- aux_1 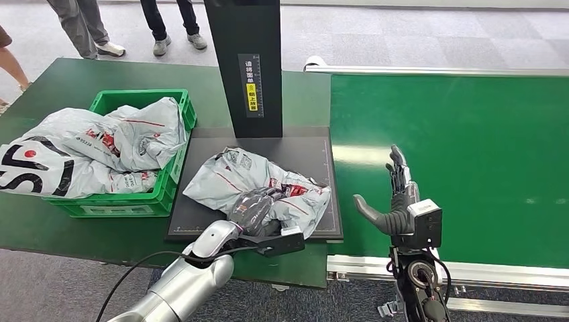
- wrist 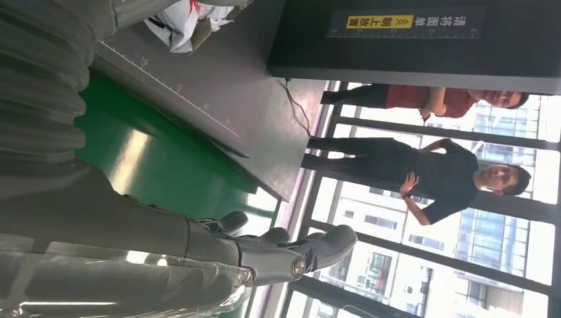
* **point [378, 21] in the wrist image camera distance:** 16.5 inches
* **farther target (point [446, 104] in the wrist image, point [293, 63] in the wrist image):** point [446, 104] in the wrist image
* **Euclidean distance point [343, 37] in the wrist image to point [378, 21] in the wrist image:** 2.1 inches
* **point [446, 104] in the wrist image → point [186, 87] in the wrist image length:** 74.4 inches
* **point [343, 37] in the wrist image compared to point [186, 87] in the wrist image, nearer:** point [186, 87] in the wrist image
